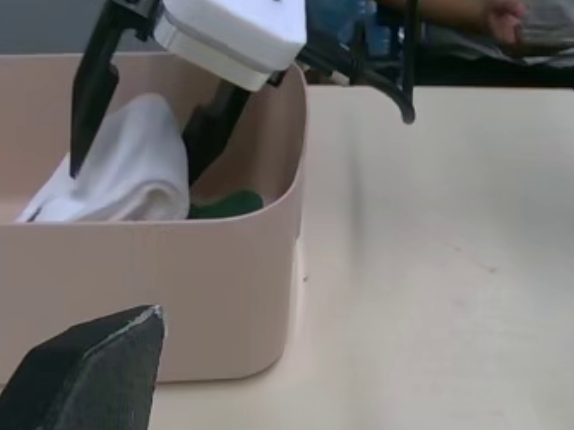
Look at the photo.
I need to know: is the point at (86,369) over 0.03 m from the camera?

yes

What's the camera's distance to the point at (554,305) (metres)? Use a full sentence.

Seen from the camera, the point at (554,305) lies at a depth of 0.356 m.

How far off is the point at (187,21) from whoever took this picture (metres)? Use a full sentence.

From where the picture was taken, the point at (187,21) is about 0.227 m away.

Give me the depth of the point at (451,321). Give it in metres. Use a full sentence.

The point at (451,321) appears at a camera distance of 0.352 m.

